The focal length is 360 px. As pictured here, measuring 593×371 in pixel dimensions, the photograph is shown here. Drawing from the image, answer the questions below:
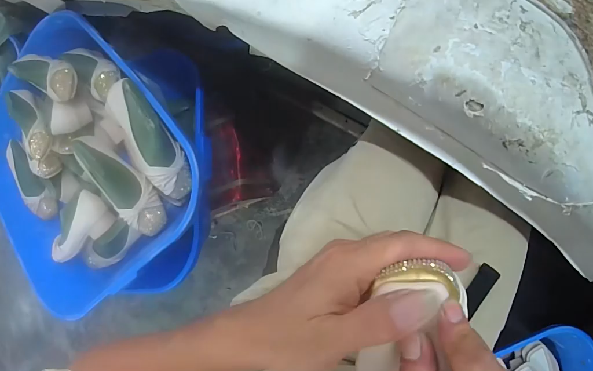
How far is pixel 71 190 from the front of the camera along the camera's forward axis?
0.717m

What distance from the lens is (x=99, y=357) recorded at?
24.3 centimetres

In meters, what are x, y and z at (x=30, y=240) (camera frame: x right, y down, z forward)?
(-0.654, 0.114, 0.698)

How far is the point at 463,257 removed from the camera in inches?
8.29

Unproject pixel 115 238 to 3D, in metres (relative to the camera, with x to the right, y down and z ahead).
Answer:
(-0.366, 0.101, 0.654)

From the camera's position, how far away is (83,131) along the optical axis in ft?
2.122

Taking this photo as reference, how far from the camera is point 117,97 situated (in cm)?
53.1

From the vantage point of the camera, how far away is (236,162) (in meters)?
0.827

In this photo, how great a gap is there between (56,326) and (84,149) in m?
1.397

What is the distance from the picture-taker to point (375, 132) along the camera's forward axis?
0.423m

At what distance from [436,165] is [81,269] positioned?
0.774 meters

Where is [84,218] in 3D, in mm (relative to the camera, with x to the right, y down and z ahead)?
(-409, 54, 604)

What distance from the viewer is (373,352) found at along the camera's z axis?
21.2cm

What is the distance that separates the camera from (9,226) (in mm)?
689

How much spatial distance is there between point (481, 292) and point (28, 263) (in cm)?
93.3

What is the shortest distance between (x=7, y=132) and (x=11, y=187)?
14.4 centimetres
